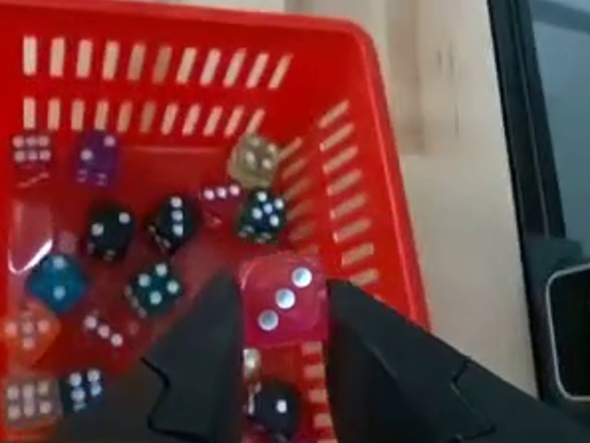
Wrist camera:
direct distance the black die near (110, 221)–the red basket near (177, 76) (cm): 4.6
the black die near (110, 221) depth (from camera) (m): 0.188
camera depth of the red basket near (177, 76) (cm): 18.6
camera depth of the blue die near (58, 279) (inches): 7.0
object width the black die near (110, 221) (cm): 1.4
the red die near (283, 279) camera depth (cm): 10.1
